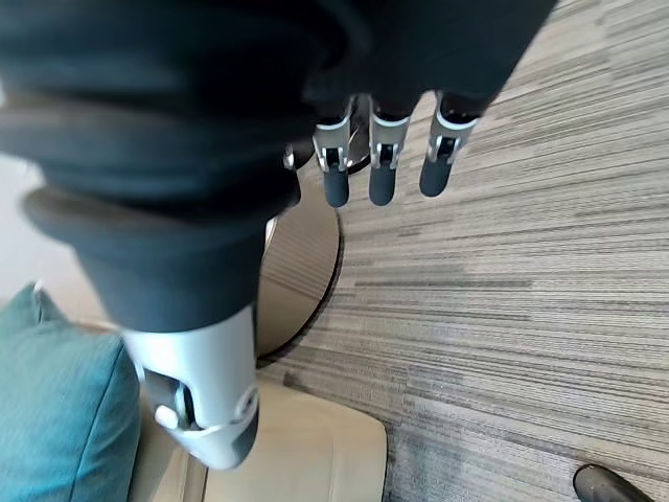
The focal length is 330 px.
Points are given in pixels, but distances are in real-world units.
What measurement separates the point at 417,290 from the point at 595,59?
0.58 meters

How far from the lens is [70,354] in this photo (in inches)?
10.51

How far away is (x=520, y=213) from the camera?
2.115 ft

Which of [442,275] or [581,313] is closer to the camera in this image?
[581,313]

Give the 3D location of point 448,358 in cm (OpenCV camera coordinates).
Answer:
(25.0, 17.5, 63.7)

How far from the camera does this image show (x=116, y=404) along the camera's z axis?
26.3 centimetres

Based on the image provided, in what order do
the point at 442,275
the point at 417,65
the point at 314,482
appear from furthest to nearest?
the point at 442,275
the point at 314,482
the point at 417,65

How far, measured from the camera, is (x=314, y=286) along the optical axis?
0.87 m

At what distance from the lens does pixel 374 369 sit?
73.0 centimetres

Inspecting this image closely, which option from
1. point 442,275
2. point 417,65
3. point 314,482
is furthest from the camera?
point 442,275

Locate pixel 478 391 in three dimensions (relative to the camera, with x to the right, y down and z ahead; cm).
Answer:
(28.1, 22.0, 58.5)

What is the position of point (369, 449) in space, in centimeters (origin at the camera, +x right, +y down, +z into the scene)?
(8.9, 32.4, 58.9)

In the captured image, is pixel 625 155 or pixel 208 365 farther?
pixel 625 155

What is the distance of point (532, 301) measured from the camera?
57.9cm

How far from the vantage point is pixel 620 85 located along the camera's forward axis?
60.7 centimetres

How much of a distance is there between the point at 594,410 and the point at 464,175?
0.51m

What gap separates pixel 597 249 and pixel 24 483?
76.4 centimetres

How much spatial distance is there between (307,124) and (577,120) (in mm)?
807

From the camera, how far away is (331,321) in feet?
2.79

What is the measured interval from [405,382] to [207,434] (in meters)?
0.66

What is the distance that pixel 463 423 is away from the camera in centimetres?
58.3

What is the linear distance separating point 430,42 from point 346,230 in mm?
886

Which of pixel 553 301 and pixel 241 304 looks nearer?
pixel 241 304
